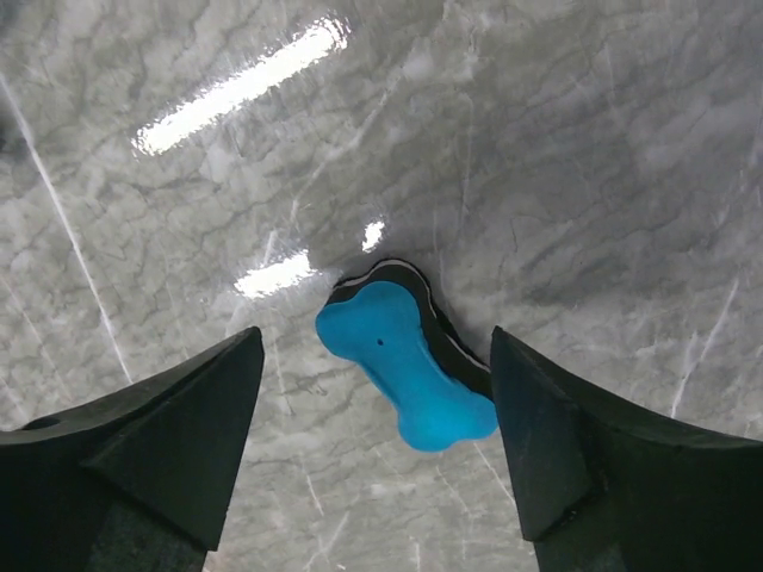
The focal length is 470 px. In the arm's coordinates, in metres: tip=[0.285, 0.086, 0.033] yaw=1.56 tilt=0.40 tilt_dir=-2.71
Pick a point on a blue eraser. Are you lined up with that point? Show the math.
Blue eraser: at (407, 381)
Where the gripper would land: (376, 335)
Gap right in the image ~ 0.010 m
Gap up in the image ~ -0.017 m
Image right, in the arm's axes = (cos(yaw), sin(yaw)) = (cos(1.56), sin(1.56)) = (0.011, 1.000)
Image up, in the arm's axes = (-sin(yaw), cos(yaw)) = (-1.000, 0.011)
Move = gap right * image right + gap up * image up = 0.010 * (0.011, 1.000) + (-0.017) * (-1.000, 0.011) = (0.017, 0.010) m
New position = tip + move = (0.285, 0.086) + (0.017, 0.010) = (0.302, 0.096) m
Distance to move = sqrt(0.017**2 + 0.010**2) = 0.01972 m
Lined up (within 0.02 m)? 0.01972 < 0.02, so yes
